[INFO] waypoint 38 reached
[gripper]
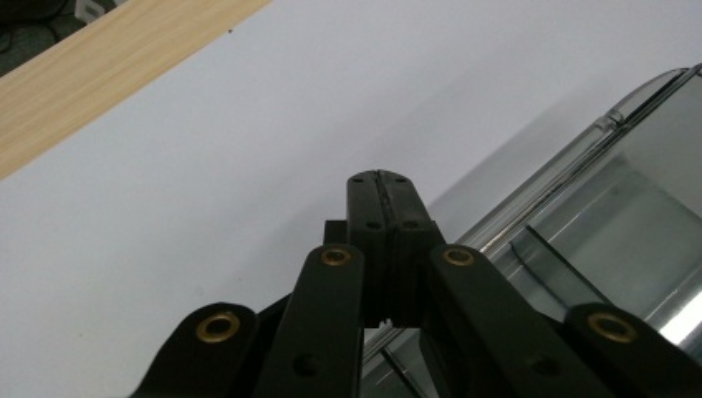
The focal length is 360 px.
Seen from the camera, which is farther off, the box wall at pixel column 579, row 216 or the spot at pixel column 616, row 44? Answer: The spot at pixel column 616, row 44.
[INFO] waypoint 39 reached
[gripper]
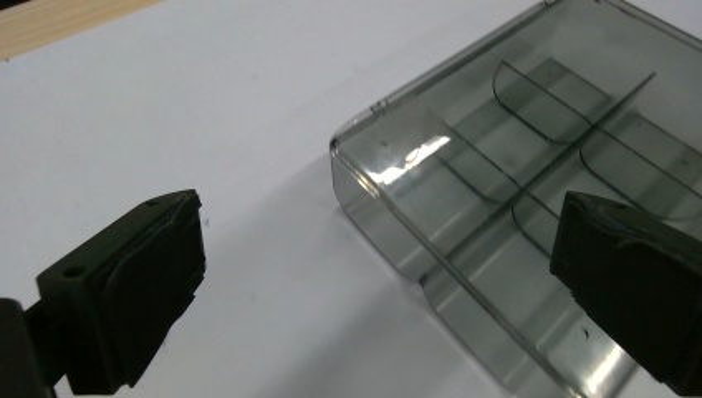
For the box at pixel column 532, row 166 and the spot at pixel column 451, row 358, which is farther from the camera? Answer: The box at pixel column 532, row 166.
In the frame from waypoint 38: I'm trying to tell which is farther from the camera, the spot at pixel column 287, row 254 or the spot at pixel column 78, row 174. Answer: The spot at pixel column 78, row 174.
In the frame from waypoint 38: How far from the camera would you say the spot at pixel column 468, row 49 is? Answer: Roughly 17.0 centimetres.
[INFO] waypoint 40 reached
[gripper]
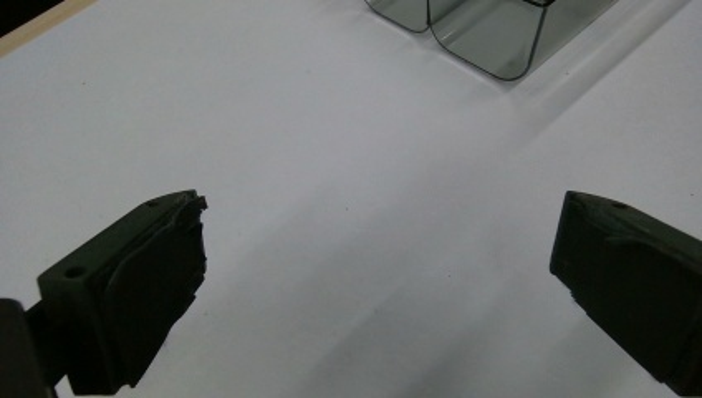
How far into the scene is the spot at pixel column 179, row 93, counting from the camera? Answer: Roughly 22.5 centimetres.
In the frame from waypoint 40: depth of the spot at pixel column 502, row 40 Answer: Roughly 15.9 centimetres.
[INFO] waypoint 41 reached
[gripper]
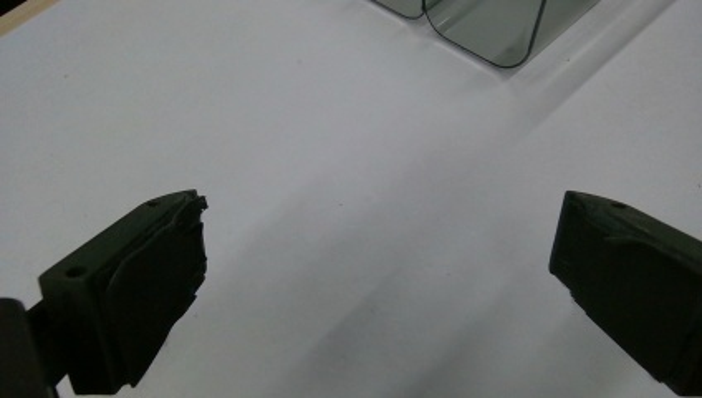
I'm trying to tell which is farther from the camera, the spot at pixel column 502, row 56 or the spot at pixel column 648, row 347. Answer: The spot at pixel column 502, row 56.
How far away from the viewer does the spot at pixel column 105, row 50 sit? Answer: Roughly 24.8 centimetres.
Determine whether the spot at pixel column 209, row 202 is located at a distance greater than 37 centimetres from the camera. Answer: No.
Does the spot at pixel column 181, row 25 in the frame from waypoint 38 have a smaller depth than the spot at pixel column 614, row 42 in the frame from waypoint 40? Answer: No.
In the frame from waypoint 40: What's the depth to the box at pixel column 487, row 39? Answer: Roughly 16.6 centimetres.
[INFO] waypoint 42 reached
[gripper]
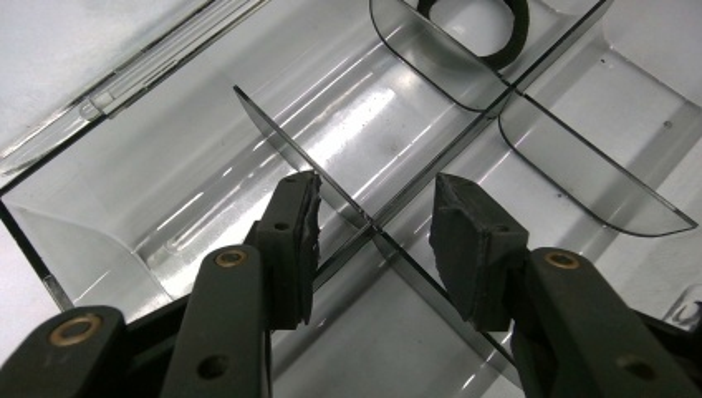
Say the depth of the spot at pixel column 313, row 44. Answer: Roughly 14.3 centimetres.
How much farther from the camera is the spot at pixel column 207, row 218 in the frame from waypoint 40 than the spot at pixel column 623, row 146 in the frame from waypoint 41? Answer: 3.4 centimetres.
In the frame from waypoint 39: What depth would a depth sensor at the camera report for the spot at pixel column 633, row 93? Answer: Roughly 21.2 centimetres.
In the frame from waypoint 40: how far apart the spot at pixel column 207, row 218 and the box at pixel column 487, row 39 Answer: Roughly 15.8 centimetres.
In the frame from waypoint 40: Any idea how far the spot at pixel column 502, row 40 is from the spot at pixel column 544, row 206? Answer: Roughly 7.5 centimetres.
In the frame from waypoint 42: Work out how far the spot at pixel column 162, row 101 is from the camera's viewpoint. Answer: Roughly 13.8 centimetres.
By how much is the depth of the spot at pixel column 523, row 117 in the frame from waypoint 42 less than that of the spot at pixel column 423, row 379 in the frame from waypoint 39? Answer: 3.5 centimetres.
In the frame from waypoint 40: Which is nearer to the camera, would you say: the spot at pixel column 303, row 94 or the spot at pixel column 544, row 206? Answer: The spot at pixel column 544, row 206.
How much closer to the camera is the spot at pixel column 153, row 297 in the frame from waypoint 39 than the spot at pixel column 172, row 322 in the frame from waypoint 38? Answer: 7.0 centimetres.
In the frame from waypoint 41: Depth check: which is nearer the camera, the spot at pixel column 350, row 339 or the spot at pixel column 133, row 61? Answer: The spot at pixel column 350, row 339.
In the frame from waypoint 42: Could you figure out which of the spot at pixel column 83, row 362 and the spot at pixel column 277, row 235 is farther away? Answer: The spot at pixel column 277, row 235.
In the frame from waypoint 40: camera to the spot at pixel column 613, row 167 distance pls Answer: Roughly 14.6 centimetres.
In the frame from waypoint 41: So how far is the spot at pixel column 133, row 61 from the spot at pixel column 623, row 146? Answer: Roughly 27.7 centimetres.
